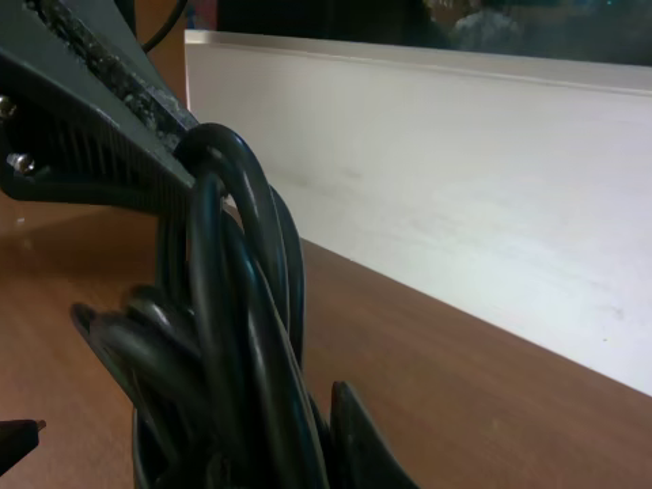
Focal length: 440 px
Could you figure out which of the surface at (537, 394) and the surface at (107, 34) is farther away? surface at (537, 394)
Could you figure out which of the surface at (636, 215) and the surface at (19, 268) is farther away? surface at (19, 268)
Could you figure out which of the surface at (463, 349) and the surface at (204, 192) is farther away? surface at (463, 349)
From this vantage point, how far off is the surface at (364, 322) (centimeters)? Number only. 69.5
